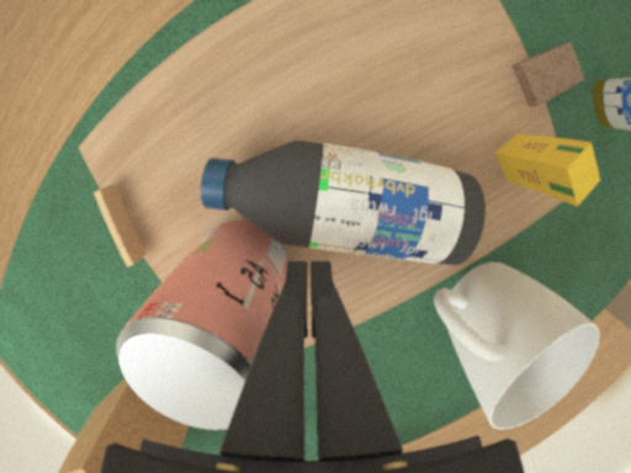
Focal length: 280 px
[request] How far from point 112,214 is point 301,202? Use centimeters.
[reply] 15
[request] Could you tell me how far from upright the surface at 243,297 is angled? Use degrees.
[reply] 0
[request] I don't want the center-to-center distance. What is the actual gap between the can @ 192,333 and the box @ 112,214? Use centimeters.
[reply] 5
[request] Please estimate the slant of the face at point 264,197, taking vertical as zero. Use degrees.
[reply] 61
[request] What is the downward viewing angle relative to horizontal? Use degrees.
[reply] 70
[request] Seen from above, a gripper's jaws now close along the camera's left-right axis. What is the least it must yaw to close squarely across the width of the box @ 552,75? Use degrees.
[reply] 61
